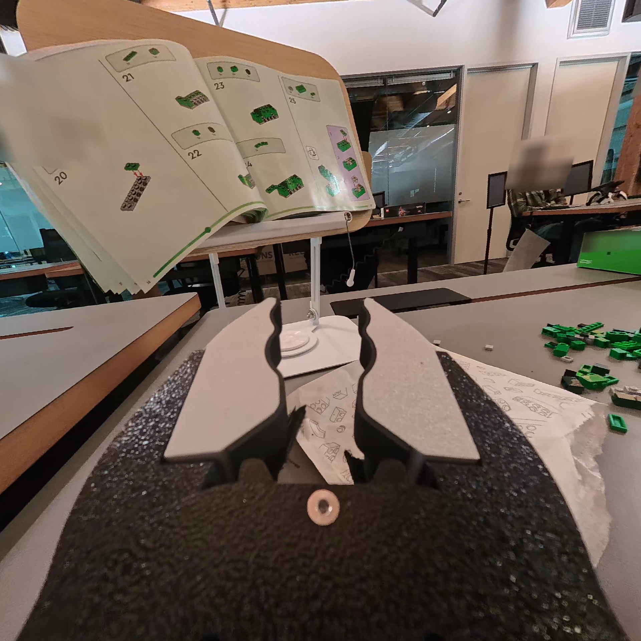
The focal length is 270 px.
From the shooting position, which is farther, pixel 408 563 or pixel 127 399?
pixel 127 399

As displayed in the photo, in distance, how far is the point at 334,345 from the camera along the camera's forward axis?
371 mm

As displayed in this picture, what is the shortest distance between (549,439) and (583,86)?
5625mm

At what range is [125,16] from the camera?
0.245 meters

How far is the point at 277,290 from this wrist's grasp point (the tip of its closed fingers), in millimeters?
3747

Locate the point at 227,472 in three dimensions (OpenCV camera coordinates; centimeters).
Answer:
(-2.2, 3.6, 6.4)

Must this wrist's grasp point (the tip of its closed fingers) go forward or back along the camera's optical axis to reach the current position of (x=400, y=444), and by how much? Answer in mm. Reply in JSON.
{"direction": "back", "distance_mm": 79}

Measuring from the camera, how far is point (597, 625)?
0.040 m

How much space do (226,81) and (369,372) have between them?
35.2 cm

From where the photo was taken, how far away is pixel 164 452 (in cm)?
6.2

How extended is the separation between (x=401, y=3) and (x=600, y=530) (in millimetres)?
4699

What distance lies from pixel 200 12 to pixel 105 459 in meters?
4.450

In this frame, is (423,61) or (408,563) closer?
(408,563)

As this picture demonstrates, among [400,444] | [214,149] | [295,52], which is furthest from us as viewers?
[295,52]

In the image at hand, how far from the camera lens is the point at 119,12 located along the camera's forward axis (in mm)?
243

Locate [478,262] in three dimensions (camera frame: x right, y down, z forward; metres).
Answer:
(2.410, -0.890, 4.109)

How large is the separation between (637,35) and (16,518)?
637.0 cm

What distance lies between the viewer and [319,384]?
24.4 centimetres

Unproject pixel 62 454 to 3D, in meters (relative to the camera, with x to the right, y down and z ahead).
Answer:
(-0.230, 0.119, 0.240)

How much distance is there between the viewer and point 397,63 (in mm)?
3191

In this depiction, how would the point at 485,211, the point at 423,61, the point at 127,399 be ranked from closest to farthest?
the point at 127,399 < the point at 423,61 < the point at 485,211

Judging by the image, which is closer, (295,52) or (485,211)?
(295,52)

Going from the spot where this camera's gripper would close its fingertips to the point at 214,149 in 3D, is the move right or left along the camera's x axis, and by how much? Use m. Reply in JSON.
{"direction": "left", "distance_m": 0.093}

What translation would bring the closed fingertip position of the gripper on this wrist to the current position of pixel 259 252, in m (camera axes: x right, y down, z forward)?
(-0.382, -0.416, 1.538)

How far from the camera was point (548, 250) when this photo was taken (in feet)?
8.510

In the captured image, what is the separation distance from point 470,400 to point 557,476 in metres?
0.112

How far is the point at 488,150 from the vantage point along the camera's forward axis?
12.045ft
